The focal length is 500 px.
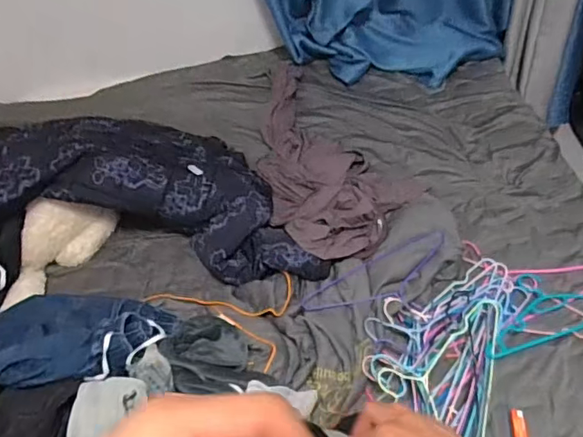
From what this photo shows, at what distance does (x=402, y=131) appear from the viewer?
4.863ft

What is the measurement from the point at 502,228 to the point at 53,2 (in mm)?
1711

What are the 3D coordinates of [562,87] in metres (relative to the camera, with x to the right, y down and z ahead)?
(0.987, -0.479, 1.771)

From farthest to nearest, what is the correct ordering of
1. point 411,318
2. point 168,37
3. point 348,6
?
point 168,37 → point 348,6 → point 411,318

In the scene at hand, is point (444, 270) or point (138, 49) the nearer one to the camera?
point (444, 270)

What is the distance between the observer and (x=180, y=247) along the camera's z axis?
1.34 metres

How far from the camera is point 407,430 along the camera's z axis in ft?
1.34

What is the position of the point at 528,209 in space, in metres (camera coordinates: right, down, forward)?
(0.601, -0.022, 1.239)

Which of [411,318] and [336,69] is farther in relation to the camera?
[336,69]

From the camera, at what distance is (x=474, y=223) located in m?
1.27

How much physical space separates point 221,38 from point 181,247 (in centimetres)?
128.9

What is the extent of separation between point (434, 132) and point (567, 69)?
0.68 meters

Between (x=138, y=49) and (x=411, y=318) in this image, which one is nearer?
(x=411, y=318)

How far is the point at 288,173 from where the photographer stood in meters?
1.34

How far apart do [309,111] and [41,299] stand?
2.991 feet

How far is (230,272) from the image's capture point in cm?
117.8

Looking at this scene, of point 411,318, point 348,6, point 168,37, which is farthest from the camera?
point 168,37

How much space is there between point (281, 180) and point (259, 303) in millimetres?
359

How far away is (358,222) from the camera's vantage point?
116.2cm

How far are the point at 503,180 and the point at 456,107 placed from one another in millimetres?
299

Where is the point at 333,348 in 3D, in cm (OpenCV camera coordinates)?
(8.7, 26.4, 101.8)

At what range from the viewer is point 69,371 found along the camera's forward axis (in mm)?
971

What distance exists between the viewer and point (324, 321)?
107.4cm
